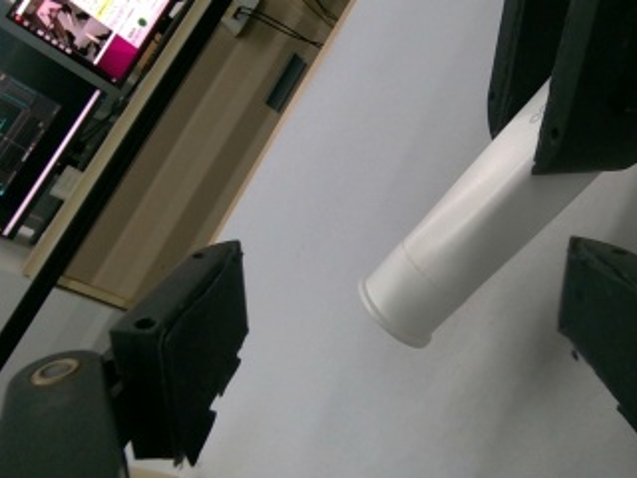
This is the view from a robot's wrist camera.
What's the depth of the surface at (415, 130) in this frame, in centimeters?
Roughly 24.8 cm.
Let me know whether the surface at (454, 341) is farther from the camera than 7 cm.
Yes.
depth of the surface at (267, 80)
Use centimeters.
Roughly 148.8 cm.
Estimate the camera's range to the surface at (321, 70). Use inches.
Roughly 17.2 in.
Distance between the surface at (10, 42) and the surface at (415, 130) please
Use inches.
Roughly 67.6 in.
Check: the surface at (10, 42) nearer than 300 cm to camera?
Yes.
